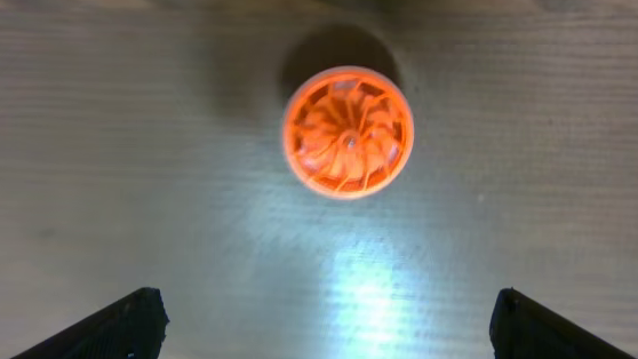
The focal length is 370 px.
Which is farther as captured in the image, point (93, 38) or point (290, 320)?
point (290, 320)

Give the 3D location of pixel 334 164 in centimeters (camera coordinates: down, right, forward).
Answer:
(-0.6, 0.6, 14.5)

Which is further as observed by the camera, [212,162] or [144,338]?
[212,162]

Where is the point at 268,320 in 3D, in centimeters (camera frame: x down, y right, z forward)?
(7.6, -2.7, 20.0)

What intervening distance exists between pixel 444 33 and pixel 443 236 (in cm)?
9.4

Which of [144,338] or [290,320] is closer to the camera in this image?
[144,338]

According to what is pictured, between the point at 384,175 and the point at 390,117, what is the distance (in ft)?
0.076

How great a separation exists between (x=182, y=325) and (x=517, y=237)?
0.181 m

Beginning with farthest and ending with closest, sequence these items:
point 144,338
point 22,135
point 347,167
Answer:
point 22,135, point 347,167, point 144,338

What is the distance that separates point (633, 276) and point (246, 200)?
0.203m

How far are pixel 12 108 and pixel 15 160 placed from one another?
0.081 feet

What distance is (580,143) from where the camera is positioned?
6.62 inches

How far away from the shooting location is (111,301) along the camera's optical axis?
0.196m

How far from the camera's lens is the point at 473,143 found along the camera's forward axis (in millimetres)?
168

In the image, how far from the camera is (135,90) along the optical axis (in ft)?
0.530

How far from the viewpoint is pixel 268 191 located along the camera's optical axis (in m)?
0.176

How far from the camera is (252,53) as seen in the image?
0.157 meters

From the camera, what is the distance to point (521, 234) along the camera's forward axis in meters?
0.183

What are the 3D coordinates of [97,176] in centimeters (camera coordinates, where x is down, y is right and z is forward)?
(-0.1, -10.4, 17.4)

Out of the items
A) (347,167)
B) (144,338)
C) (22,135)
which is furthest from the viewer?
(22,135)

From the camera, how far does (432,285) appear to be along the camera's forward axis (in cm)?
19.2

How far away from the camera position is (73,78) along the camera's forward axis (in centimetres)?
16.0

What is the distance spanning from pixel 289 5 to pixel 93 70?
0.089 m
